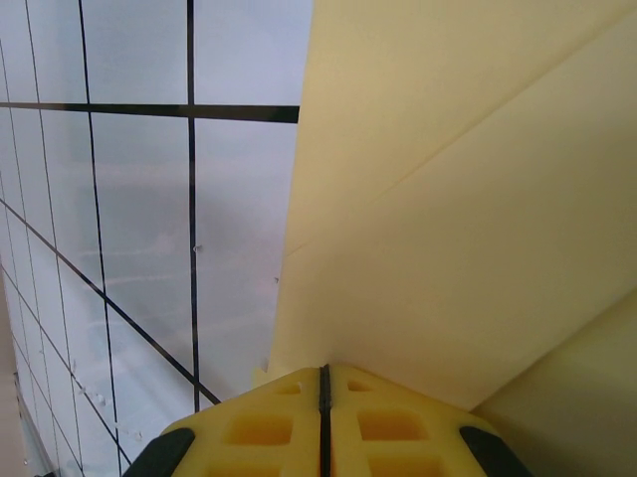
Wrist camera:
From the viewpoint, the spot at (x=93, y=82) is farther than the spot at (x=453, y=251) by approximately 11.1 cm.
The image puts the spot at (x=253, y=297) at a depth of 11.5 cm.
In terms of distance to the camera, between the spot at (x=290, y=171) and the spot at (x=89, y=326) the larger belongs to the spot at (x=89, y=326).
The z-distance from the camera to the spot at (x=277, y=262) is 10.5 cm.
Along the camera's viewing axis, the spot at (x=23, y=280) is 40.8 cm out.
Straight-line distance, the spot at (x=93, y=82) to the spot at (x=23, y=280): 32.8 cm.
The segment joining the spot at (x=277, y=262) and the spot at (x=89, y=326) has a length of 20.6 cm.
